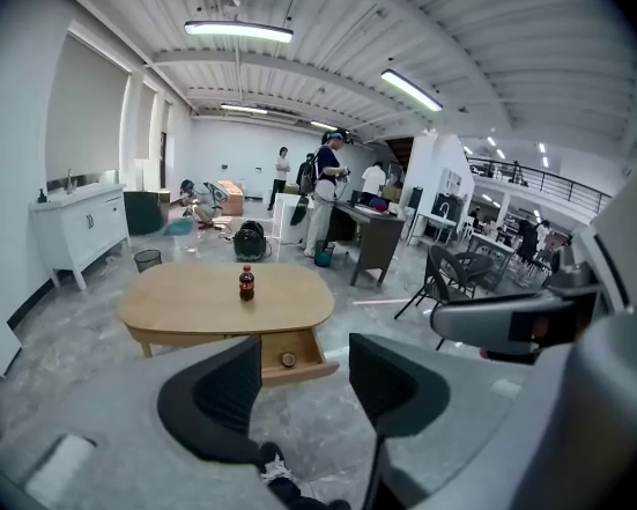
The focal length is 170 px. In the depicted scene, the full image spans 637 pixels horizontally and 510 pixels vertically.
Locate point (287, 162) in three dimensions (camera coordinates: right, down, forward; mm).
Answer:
(-821, -2501, 4318)

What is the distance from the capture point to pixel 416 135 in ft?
12.204

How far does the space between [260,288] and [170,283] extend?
444mm

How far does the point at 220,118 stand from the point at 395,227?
219.47 inches

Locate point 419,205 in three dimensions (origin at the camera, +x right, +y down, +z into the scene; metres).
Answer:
(2.352, -1.144, 3.710)

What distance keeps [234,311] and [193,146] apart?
19.149ft

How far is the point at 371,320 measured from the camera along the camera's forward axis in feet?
4.598

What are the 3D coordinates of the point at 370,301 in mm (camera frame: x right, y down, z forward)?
(509, 452, 1654)

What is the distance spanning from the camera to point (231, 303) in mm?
671

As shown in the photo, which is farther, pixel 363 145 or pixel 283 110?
pixel 363 145

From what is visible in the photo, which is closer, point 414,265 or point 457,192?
point 414,265

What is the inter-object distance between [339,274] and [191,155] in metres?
5.513

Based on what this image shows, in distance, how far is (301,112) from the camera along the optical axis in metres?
4.190

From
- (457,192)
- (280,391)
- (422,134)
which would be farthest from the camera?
(457,192)

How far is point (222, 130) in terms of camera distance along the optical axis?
4.052 metres

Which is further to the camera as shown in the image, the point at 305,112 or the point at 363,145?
the point at 363,145

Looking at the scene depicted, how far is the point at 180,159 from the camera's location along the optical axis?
3.541 metres

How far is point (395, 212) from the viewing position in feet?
12.631

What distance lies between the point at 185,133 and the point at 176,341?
5662 millimetres

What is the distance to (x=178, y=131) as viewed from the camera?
3101 millimetres

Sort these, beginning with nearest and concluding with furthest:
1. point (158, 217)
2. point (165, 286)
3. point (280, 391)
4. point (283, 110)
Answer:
point (165, 286), point (280, 391), point (158, 217), point (283, 110)

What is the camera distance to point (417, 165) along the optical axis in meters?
3.916

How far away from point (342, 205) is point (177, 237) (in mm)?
2325
